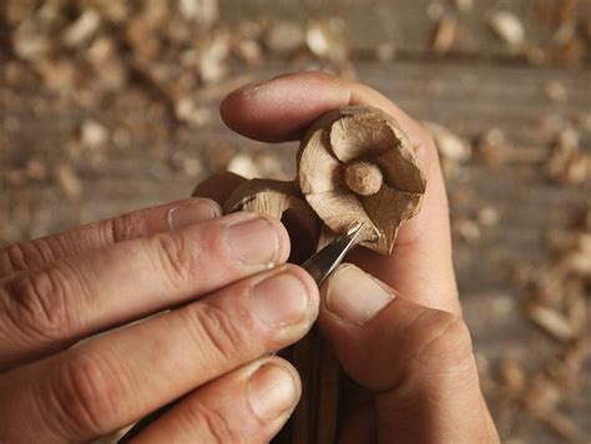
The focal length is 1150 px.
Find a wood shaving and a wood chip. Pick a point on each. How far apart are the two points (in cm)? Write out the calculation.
Wood shaving: pixel (508, 28), depth ~ 43.7 cm
Wood chip: pixel (551, 322), depth ~ 40.6 cm
Offset in the image plane ~ 11.0 cm
Depth offset = 43.7 - 40.6 = 3.1 cm
Distance = sqrt(offset in the image plane**2 + depth offset**2) = sqrt(11.0**2 + 3.1**2) = 11.4 cm
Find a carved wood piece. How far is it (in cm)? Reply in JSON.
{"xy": [360, 173], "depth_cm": 26.3}
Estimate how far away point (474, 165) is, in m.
0.42
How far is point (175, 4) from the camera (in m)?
0.43
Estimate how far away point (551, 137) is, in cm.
42.7
